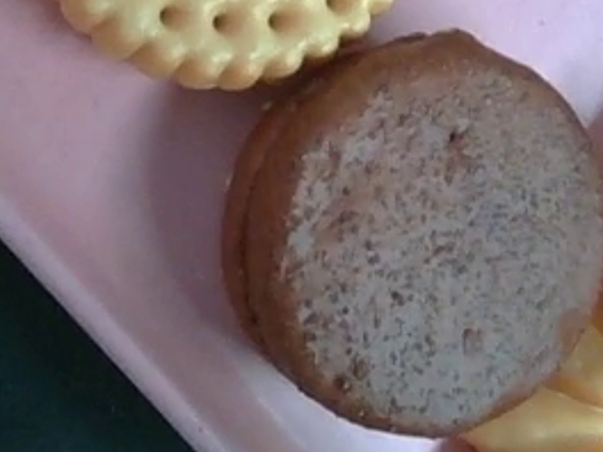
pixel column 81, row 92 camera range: 4.1in
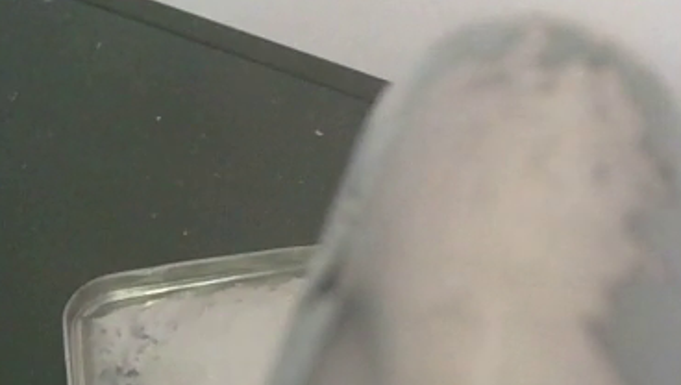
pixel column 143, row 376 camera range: 13.3in
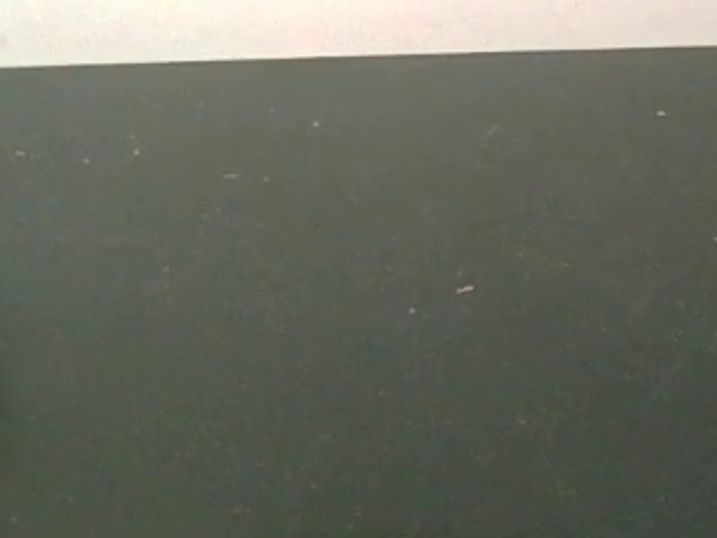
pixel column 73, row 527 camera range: 10.8in
